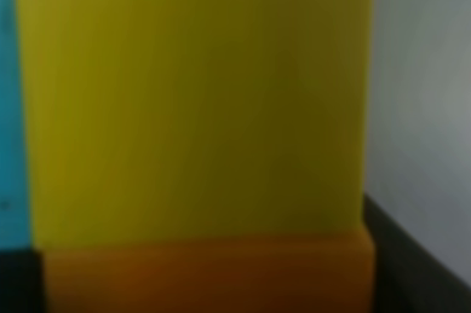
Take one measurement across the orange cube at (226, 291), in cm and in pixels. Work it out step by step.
Real size ≈ 3.9 cm
Edge pixels: (47, 307), (373, 279)
Apparent size = √((373 - 47)² + (307 - 279)²) = 327 px
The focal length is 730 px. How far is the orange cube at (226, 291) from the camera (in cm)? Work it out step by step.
Depth = focal length · real size / apparent size = 730 · 3.9 / 327 = 8.7 cm
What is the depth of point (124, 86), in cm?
8.3
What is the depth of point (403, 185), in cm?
13.4
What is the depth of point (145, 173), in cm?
8.6
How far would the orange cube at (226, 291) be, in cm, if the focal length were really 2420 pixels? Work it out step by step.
Depth = focal length · real size / apparent size = 2420 · 3.9 / 327 = 28.9 cm
